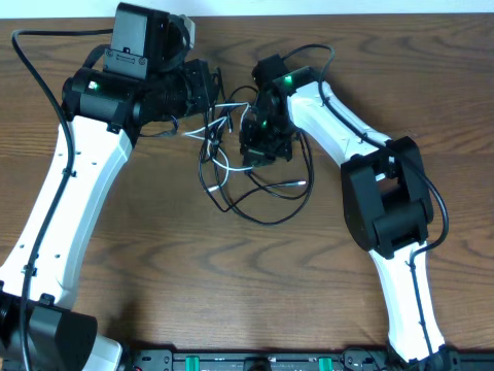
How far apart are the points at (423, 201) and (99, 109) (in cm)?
39.9
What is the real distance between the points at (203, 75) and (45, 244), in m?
0.300
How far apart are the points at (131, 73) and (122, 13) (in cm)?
6.2
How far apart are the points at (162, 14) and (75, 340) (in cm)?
35.1
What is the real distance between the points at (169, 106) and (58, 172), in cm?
19.1
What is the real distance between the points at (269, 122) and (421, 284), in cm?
36.7
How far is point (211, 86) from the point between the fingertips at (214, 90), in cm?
2.3
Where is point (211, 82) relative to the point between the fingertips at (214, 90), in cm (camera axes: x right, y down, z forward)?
-0.4, -0.6, -2.4
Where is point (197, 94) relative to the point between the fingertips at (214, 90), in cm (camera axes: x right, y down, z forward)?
-2.2, 2.5, -9.9
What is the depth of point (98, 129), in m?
0.458
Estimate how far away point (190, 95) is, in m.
0.619
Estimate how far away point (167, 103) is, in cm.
58.3
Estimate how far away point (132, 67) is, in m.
0.516
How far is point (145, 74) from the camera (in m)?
0.515
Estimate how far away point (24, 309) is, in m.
0.468
